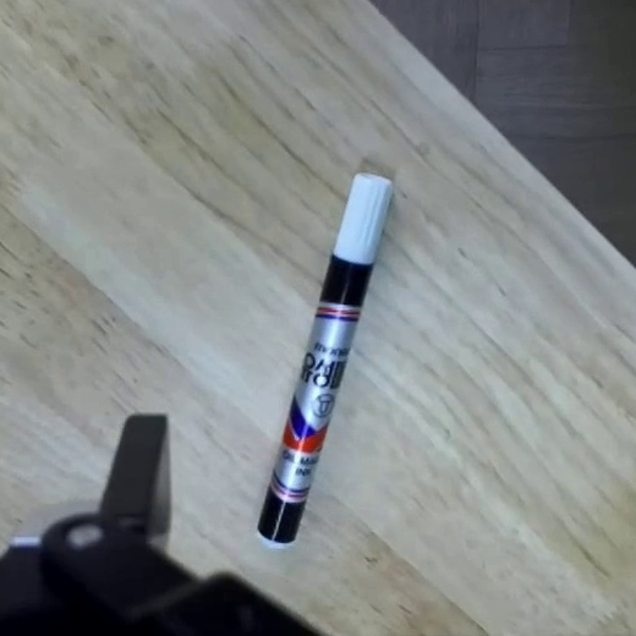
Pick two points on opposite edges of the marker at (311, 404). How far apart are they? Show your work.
True size ≈ 14.5 cm
Edges: (272, 545), (376, 174)
Size in pixels = √((376 - 272)² + (545 - 174)²) = 385 px
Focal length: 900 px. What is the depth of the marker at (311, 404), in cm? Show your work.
Distance from the camera = focal length · true size / size in pixels = 900 · 14.5 / 385 = 33.9 cm
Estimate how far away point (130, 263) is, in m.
0.329
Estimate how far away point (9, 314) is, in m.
0.341
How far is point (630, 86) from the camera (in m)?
0.954
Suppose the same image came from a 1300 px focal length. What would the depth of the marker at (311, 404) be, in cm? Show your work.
Distance from the camera = focal length · true size / size in pixels = 1300 · 14.5 / 385 = 49.0 cm
